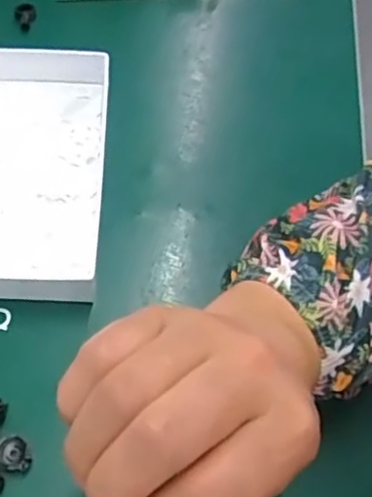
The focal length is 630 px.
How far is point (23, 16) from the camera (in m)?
0.47
